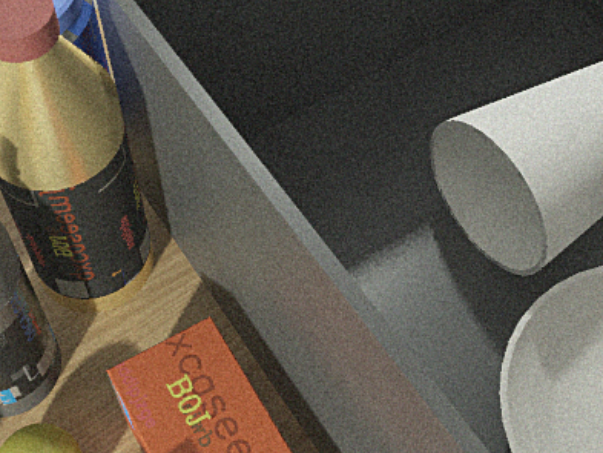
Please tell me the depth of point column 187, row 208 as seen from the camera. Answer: About 46.4 centimeters
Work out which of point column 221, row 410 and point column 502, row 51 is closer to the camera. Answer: Point column 221, row 410
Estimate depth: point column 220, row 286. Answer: About 48.6 centimeters
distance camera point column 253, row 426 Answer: About 42.5 centimeters
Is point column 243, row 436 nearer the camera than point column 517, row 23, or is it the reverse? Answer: Point column 243, row 436
